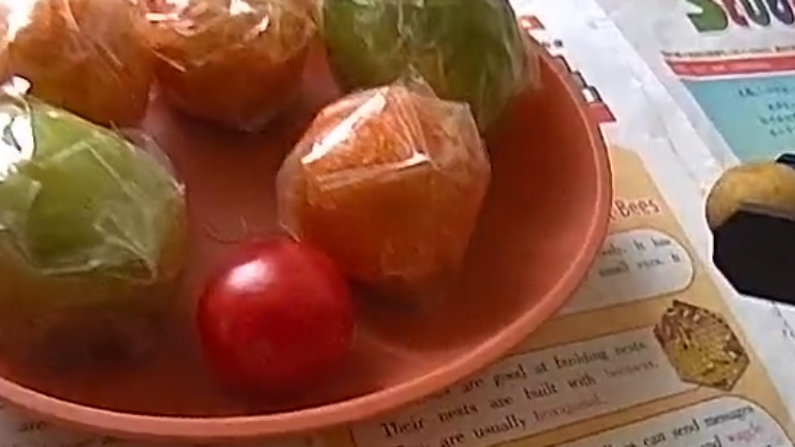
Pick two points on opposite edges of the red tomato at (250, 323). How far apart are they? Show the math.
Physical size ≈ 2.9 cm
Edge pixels: (193, 323), (356, 323)
Size in pixels = 356 - 193 = 163 px
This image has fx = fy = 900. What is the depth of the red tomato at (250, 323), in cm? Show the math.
Depth = focal length * physical size / size in pixels = 900 * 2.9 / 163 = 16.0 cm
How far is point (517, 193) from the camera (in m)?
0.199
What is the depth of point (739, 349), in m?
0.204
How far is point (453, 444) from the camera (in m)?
0.174
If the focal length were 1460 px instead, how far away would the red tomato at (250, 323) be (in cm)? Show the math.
Depth = focal length * physical size / size in pixels = 1460 * 2.9 / 163 = 26.0 cm
